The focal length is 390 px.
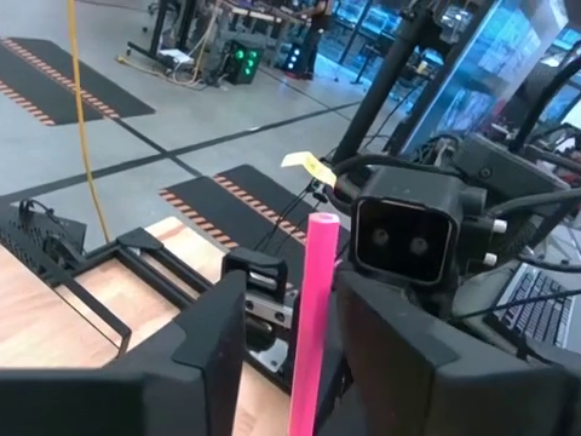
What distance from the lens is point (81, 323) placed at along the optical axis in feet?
1.195

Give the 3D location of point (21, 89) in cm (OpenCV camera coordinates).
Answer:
(-192.9, -92.6, 264.0)

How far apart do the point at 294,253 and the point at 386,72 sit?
150.6 centimetres

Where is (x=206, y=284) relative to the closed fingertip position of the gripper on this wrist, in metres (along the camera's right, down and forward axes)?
(-0.146, 0.093, 0.553)

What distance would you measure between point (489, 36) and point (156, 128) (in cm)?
260.2

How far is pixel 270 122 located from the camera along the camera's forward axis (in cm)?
411.0

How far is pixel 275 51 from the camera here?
17.276 ft

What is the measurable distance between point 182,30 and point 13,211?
12.080 ft

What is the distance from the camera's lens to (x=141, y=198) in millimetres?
2191

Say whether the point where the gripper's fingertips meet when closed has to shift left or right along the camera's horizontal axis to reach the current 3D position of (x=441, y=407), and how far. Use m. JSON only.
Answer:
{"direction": "right", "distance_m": 0.021}

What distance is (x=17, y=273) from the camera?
0.377m

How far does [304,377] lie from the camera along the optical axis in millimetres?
110

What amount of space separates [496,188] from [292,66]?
18.262 ft

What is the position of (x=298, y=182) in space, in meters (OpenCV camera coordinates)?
(0.056, -0.290, 3.223)

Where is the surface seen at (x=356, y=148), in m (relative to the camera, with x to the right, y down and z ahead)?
(0.164, -0.176, 1.014)

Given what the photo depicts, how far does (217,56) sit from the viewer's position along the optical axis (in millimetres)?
4319

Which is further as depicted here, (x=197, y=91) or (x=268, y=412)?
(x=197, y=91)

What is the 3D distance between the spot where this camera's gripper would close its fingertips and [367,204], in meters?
0.097

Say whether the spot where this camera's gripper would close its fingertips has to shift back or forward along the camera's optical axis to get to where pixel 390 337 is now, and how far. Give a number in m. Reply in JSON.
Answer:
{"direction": "back", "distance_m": 0.035}

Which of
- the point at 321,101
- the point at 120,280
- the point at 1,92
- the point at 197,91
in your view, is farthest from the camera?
the point at 321,101

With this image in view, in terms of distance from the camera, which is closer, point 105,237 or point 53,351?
point 53,351

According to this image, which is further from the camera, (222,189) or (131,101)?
(131,101)

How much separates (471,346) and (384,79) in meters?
0.965

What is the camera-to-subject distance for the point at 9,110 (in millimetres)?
2364

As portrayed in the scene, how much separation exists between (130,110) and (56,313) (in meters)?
3.037

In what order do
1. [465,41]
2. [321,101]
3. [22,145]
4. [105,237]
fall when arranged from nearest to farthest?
[465,41], [105,237], [22,145], [321,101]

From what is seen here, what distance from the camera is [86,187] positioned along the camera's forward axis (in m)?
2.076
